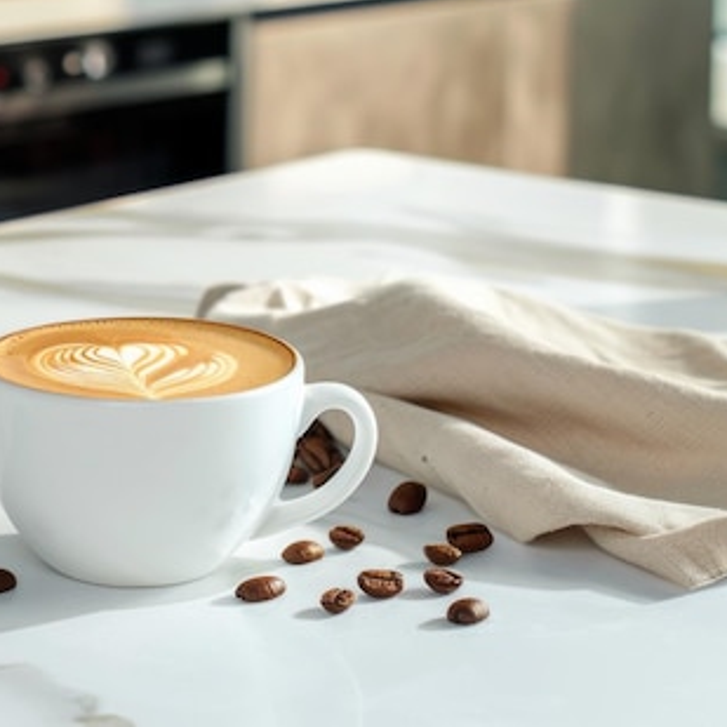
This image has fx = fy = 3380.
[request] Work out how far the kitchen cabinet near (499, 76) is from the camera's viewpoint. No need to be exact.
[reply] 439 centimeters.
